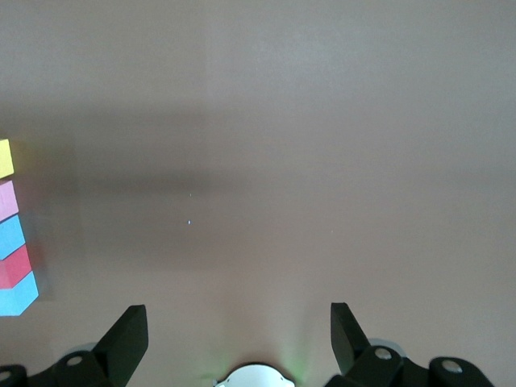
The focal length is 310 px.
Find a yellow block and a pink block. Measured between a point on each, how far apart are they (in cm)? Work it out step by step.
Yellow block: at (6, 160), depth: about 52.6 cm
Pink block: at (14, 266), depth: about 56.7 cm
Difference across the image: about 19.0 cm
Depth difference = 56.7 - 52.6 = 4.1 cm
Total distance = sqrt(difference across the image^2 + depth difference^2) = sqrt(19.0^2 + 4.1^2) = 19.4 cm
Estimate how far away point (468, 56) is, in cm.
51.5
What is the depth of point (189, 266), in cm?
62.9
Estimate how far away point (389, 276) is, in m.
0.659
